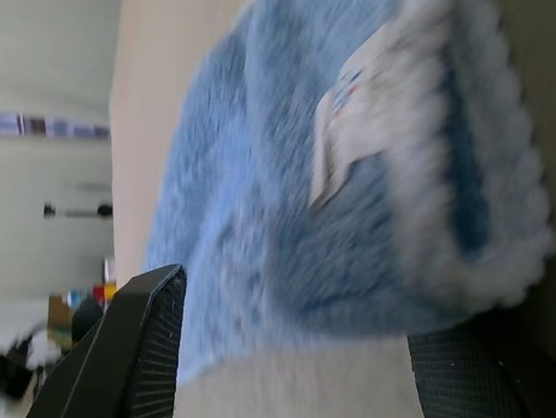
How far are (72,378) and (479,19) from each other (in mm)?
83

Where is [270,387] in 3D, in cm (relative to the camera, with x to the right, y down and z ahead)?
(-0.3, 6.6, 17.3)

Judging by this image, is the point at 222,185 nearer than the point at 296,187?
No

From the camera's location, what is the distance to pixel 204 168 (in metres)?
0.206

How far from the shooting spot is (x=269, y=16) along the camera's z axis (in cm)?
14.1

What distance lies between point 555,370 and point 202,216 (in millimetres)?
160

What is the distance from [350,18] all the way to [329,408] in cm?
10.3

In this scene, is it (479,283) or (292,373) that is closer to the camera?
(479,283)

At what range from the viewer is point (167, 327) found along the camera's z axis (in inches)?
3.20

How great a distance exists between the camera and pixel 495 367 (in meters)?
0.066

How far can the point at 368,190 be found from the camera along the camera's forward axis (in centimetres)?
8.0

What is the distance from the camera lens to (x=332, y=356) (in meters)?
0.133

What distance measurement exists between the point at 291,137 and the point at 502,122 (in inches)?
2.16

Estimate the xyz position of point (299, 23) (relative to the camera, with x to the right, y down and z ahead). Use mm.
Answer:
(6, -49, 130)

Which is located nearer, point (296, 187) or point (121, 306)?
point (121, 306)

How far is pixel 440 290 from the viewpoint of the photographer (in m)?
0.070

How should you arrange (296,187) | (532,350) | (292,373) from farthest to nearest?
1. (292,373)
2. (296,187)
3. (532,350)

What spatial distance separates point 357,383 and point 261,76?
0.088m

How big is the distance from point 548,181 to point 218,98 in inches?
5.59

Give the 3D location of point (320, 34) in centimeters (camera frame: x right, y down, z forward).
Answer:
(1.0, -4.2, 12.0)

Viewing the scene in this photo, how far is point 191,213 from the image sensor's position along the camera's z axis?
21.7cm

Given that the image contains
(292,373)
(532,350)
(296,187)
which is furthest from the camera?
(292,373)

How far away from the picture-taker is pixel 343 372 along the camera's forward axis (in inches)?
5.00
